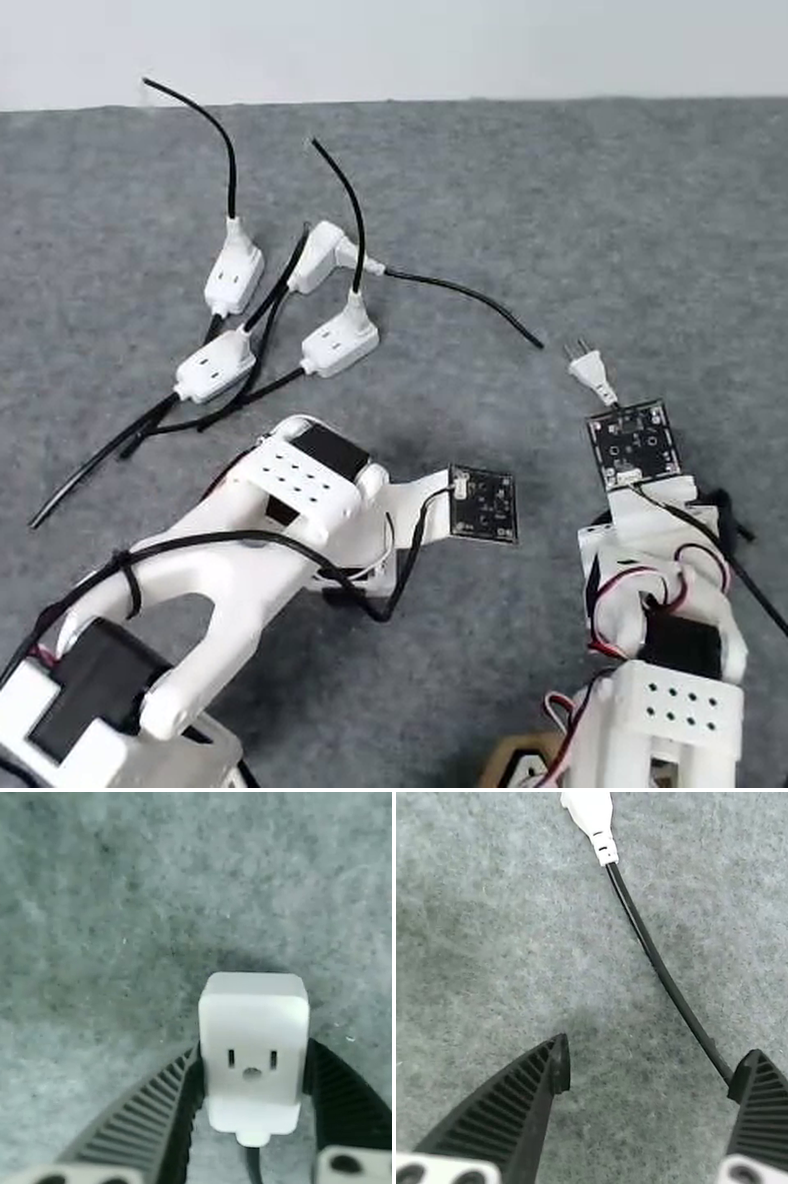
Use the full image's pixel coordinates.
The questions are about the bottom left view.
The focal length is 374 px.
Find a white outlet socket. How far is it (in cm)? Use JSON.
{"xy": [253, 1041], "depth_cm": 10.0}
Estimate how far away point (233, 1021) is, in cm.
9.8
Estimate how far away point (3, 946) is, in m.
0.109
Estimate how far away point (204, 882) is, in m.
0.103
